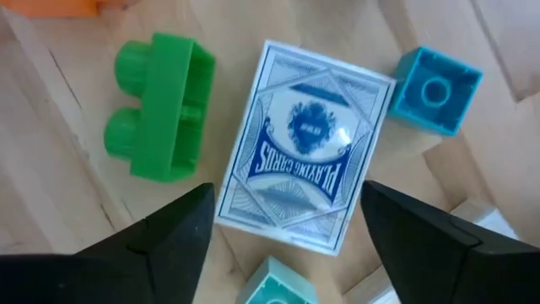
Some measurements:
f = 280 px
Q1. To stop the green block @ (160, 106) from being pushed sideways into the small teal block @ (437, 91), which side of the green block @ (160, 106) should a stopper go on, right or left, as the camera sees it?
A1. Right

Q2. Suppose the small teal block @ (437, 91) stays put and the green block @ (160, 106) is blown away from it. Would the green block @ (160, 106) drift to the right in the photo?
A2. No

